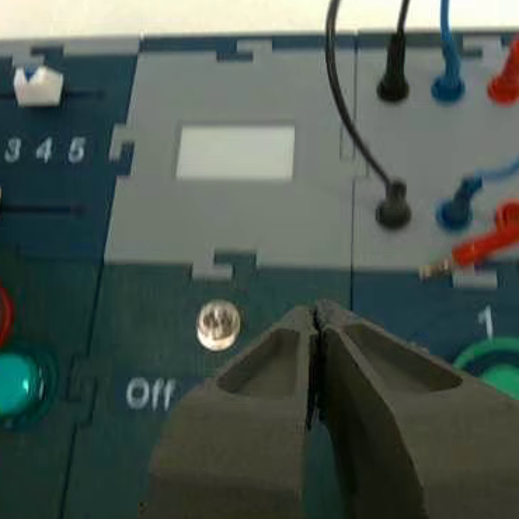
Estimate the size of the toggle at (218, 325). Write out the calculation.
True span: about 1.9 cm
Opposite edges: (218, 299), (218, 351)
Span in pixels = 351 - 299 = 52 px
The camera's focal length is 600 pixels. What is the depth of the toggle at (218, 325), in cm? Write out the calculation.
Depth = focal length * true span / span in pixels = 600 * 1.9 / 52 = 21.9 cm
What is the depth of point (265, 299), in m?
0.23
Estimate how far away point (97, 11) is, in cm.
39.6
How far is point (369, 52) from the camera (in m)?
0.26
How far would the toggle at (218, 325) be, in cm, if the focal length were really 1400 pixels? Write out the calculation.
Depth = focal length * true span / span in pixels = 1400 * 1.9 / 52 = 51.2 cm
